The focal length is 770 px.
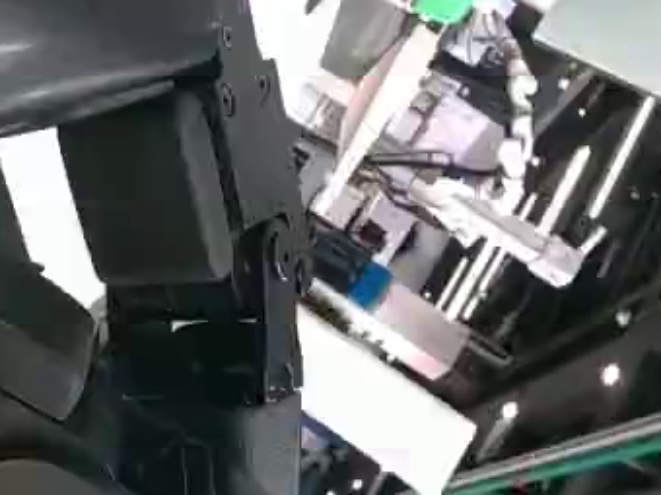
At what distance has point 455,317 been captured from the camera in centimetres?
645.7

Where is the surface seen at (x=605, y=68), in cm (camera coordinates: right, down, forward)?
(49.1, -32.4, 145.6)

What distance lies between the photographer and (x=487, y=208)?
2796 millimetres

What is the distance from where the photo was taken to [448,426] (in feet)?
11.895

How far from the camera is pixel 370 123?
157.9 centimetres

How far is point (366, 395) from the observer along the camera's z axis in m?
3.716

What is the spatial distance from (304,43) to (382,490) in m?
5.968

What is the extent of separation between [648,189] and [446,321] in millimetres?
1800

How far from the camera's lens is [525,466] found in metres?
4.891

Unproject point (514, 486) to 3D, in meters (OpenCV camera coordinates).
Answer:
(1.175, 1.557, 5.097)

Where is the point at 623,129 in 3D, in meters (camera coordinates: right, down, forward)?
(2.014, -0.827, 5.624)

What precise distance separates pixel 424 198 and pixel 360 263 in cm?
372.8

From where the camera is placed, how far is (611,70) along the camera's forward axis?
4.779 ft

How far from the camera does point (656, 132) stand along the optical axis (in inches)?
219.63

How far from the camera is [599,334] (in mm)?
5221
